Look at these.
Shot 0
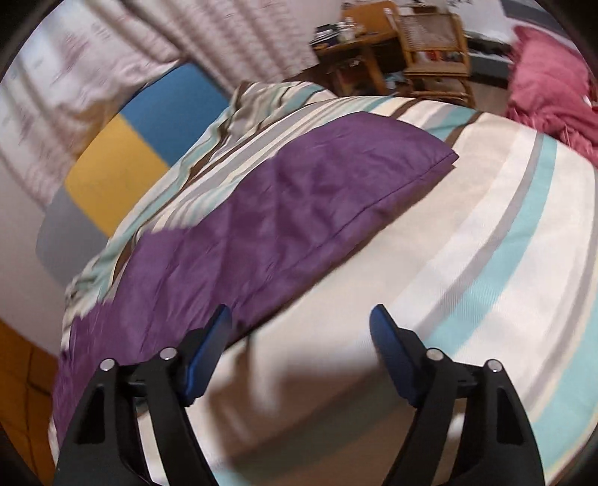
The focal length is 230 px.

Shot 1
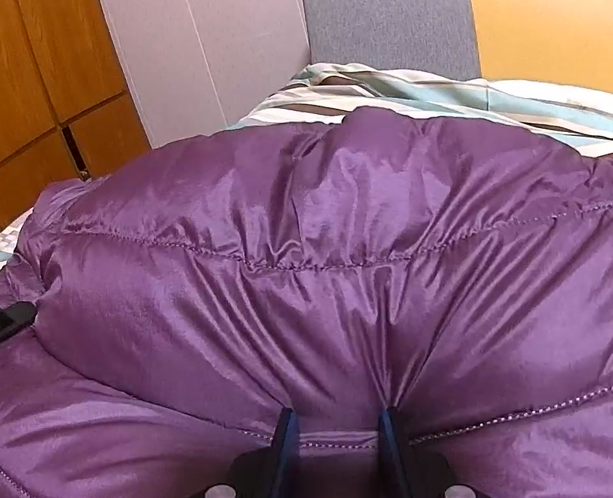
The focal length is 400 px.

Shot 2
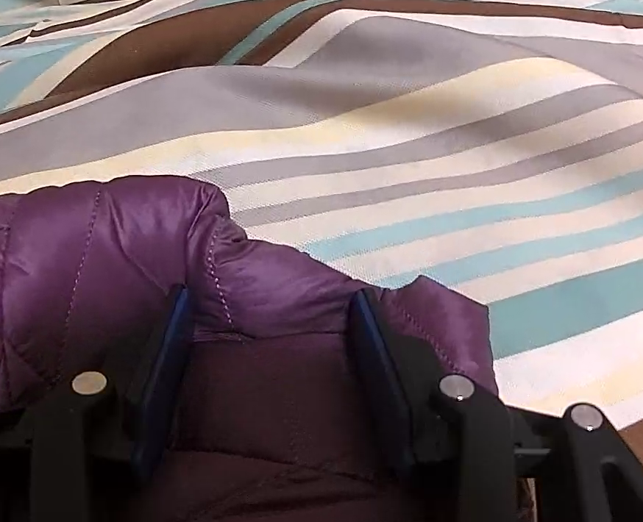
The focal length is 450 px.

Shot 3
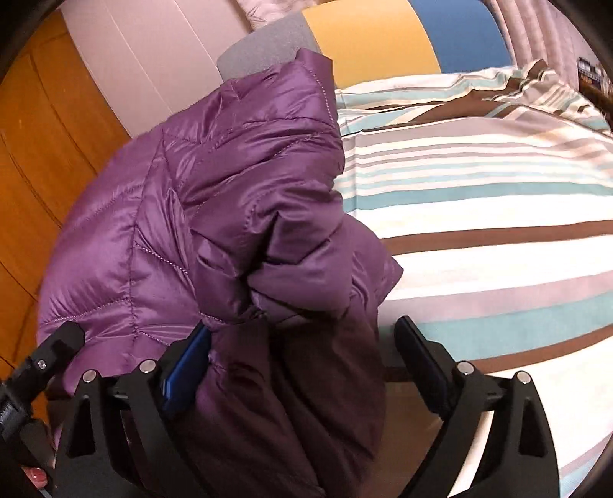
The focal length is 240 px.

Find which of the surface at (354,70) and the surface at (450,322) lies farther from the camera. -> surface at (354,70)
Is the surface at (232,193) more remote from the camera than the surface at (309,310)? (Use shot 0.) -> yep
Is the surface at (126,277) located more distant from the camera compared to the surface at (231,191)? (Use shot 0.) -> nope
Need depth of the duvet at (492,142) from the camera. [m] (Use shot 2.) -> 0.150
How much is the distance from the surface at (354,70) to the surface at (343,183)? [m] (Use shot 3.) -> 0.669
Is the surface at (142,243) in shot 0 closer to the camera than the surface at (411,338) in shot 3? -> nope
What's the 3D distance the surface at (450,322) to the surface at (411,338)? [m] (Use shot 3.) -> 0.040
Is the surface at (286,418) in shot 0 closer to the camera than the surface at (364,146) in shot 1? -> yep
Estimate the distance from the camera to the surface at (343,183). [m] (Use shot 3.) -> 0.207
